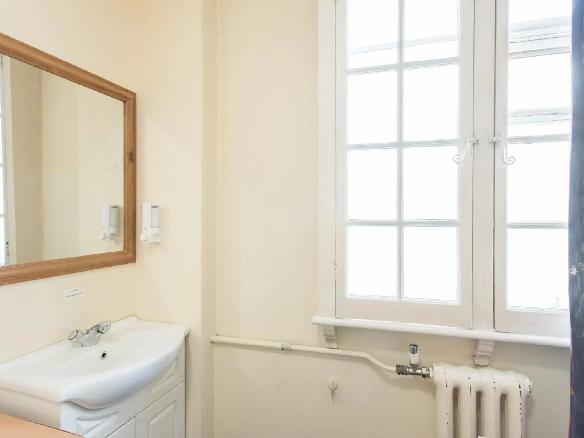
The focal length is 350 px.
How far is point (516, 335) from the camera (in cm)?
119.0
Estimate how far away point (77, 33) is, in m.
1.28
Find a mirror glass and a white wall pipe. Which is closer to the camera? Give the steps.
Mirror glass: at (57, 166), depth ≈ 122.4 cm
White wall pipe: at (301, 348), depth ≈ 140.7 cm
Comparison: 122.4 < 140.7
Answer: mirror glass
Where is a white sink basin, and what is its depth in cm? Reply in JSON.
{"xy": [95, 371], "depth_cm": 118.2}
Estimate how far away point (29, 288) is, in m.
1.12
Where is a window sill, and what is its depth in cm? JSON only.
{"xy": [443, 331], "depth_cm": 122.4}
